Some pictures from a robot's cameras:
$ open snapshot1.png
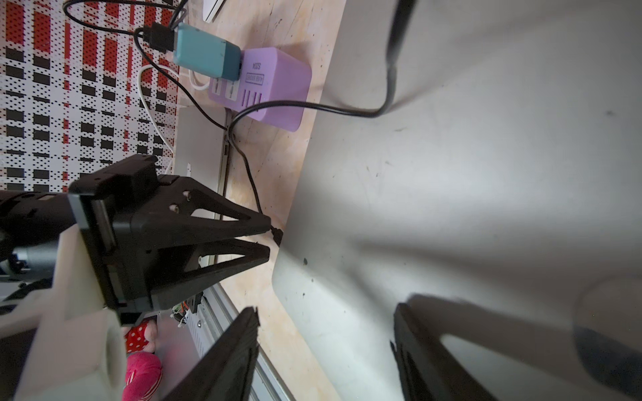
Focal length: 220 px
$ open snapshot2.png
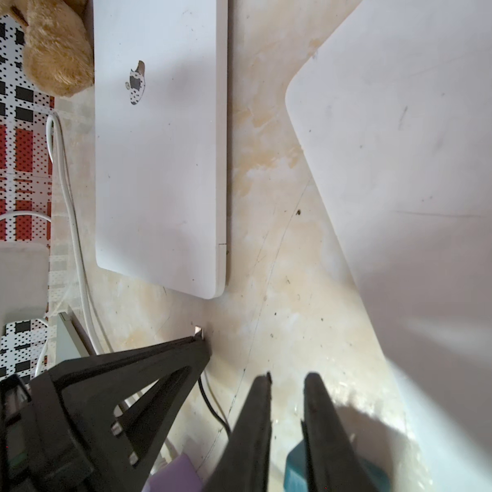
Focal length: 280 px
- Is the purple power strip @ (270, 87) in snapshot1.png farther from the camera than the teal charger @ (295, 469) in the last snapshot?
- yep
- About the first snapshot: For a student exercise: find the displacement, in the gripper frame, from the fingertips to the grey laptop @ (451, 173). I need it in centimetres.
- 4.6 centimeters to the right, then 5.8 centimeters up, then 1.5 centimeters forward
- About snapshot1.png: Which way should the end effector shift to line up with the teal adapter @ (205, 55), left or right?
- left
